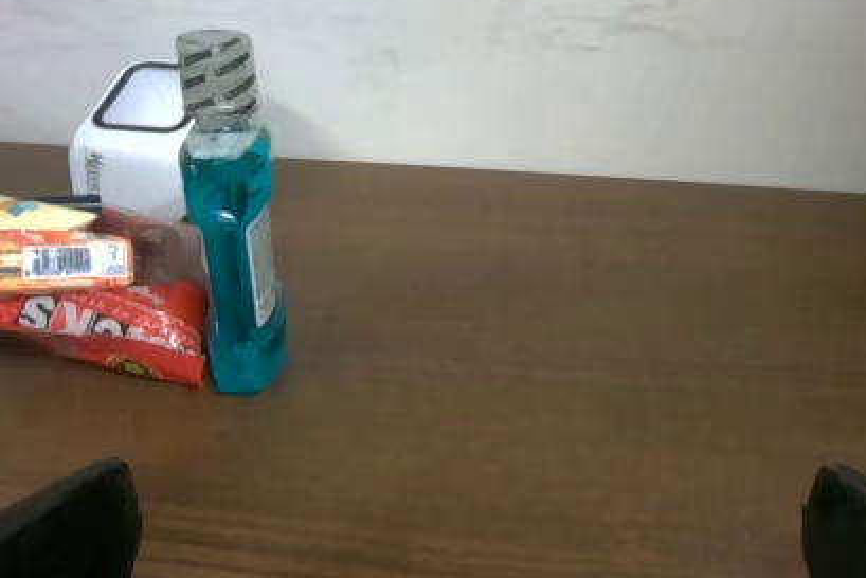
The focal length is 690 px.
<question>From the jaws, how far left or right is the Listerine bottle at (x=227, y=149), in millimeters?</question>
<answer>107 left</answer>
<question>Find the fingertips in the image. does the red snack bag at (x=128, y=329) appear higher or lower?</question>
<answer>higher</answer>
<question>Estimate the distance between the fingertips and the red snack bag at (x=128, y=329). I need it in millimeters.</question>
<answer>306</answer>
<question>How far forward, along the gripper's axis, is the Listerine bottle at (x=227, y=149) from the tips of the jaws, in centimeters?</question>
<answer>21.8</answer>
